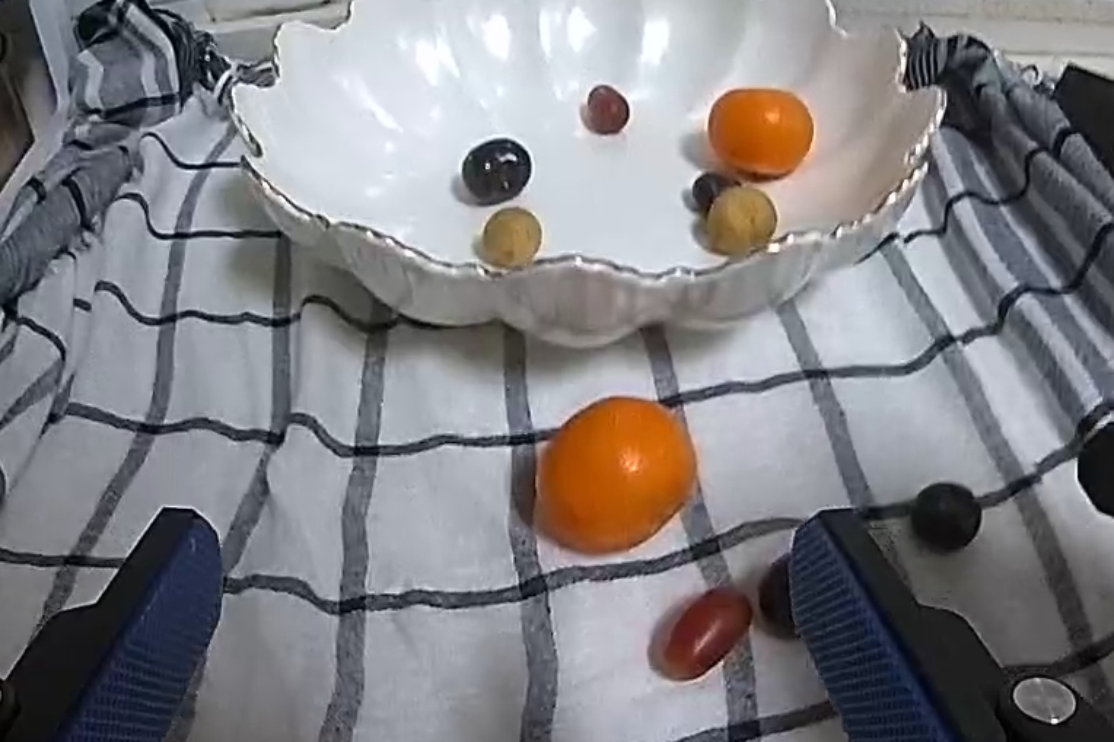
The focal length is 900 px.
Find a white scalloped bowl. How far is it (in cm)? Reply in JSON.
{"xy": [372, 110], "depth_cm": 40.8}
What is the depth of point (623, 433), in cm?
23.6
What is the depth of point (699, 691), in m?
0.213
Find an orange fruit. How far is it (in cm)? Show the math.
Position in the image: (616, 473)
Endpoints: (551, 536), (674, 414)
Apparent size = √((674 - 551)² + (536 - 414)²) = 173 px
Actual size ≈ 4.7 cm
Depth = focal length × actual size / apparent size = 900 × 4.7 / 173 = 24.5 cm
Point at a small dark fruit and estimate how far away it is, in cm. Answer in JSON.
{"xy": [495, 169], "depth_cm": 36.6}
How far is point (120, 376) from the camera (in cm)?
31.8
